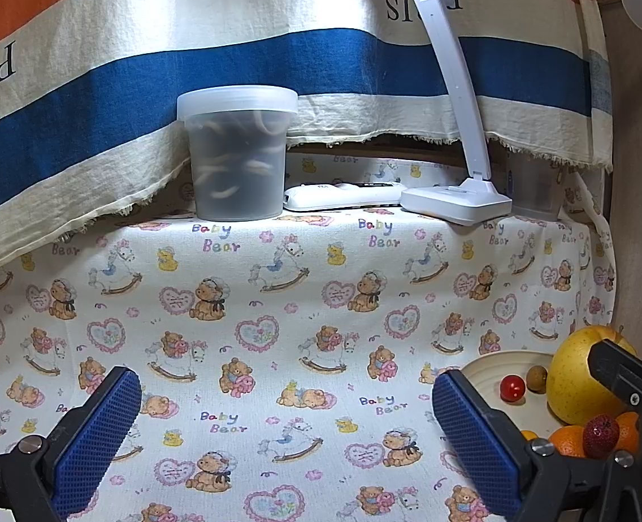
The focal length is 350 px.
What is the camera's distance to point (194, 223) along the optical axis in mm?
259

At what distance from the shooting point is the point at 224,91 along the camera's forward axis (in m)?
0.23

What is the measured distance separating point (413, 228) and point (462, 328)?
0.12m

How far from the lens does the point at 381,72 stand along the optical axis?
340 mm

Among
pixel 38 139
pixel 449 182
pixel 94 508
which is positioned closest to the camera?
pixel 94 508

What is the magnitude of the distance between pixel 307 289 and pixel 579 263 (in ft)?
1.16

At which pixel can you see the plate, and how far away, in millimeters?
[490, 373], 290 millimeters

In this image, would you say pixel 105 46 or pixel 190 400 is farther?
pixel 190 400

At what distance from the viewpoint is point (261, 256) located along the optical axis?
26.4cm

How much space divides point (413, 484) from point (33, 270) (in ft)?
1.10

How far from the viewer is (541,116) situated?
10.86 inches

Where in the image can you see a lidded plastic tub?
(238, 152)

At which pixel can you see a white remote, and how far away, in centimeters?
(343, 195), 32.5 centimeters

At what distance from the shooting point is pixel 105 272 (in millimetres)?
235

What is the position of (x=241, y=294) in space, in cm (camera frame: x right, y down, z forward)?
(-6.3, 2.6, 26.9)

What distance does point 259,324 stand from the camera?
281 millimetres

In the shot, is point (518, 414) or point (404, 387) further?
point (404, 387)

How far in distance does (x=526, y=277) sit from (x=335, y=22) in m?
0.33

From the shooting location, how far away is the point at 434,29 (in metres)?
0.26

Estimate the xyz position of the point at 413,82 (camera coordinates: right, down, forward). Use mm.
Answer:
(113, -208, 360)
